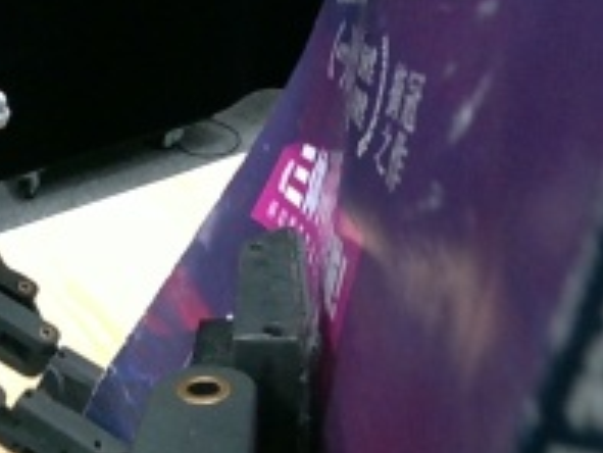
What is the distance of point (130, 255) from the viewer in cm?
43.7

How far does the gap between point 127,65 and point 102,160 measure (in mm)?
360

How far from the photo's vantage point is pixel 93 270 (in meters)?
0.422

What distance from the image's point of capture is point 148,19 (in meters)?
1.427

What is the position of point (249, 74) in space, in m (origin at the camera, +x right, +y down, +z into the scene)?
(-0.133, -0.382, 1.686)

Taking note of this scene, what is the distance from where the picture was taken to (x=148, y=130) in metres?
1.588

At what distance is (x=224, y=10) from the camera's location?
1.539 metres

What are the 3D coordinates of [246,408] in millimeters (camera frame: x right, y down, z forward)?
(-6, 19, 70)

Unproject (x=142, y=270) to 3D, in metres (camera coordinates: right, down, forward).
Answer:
(-0.102, 0.029, 0.422)

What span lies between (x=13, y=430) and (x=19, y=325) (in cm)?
4.2

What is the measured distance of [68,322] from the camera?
15.02 inches

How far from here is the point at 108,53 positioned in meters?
1.408

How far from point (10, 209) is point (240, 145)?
616mm

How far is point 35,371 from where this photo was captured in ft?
0.772

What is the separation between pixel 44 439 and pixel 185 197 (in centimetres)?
30.5

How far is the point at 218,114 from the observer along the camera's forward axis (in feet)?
5.951
